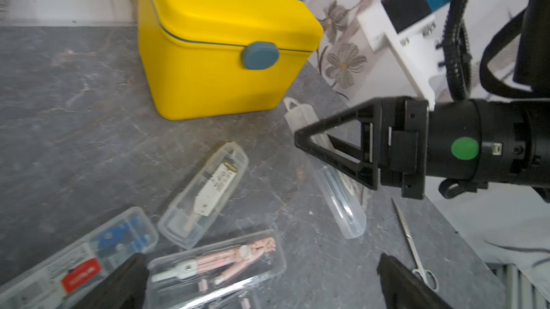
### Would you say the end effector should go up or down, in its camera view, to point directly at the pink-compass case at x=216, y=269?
down

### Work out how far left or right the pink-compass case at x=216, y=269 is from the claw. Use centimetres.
left by 4.6 cm

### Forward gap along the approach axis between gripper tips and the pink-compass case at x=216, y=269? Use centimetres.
about 8.6 cm

